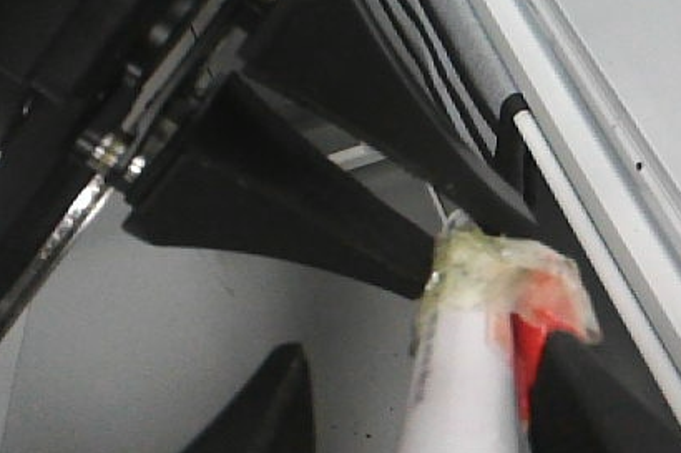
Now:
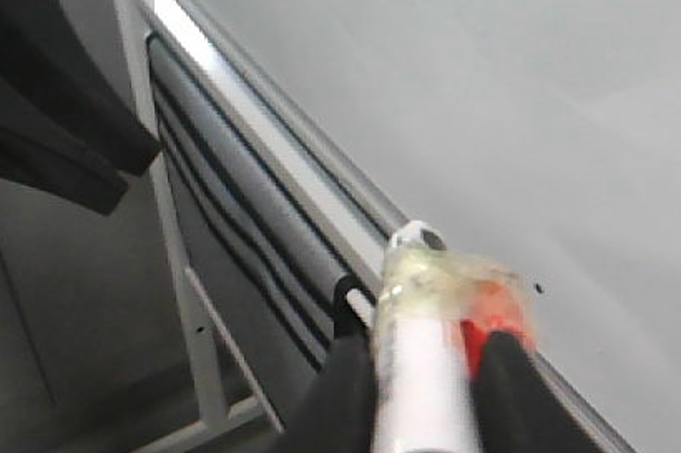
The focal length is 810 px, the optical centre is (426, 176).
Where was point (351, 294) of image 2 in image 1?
[520, 116]
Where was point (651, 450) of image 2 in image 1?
out of view
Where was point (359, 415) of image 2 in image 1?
on the gripper
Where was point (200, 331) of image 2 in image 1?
hidden
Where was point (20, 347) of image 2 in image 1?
hidden
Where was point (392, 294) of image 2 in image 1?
moved
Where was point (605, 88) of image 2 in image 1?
out of view
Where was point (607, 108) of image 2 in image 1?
out of view
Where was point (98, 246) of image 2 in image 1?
out of view
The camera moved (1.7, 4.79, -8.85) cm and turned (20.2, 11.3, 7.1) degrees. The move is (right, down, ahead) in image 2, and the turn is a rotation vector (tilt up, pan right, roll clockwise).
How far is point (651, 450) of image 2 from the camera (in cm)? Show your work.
Same point in image 1: out of view, so can't triangulate
Depth ≈ 28.7 cm
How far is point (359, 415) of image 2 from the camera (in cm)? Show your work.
Same point in image 1: it moves with the camera, so can't triangulate
Depth ≈ 8.9 cm
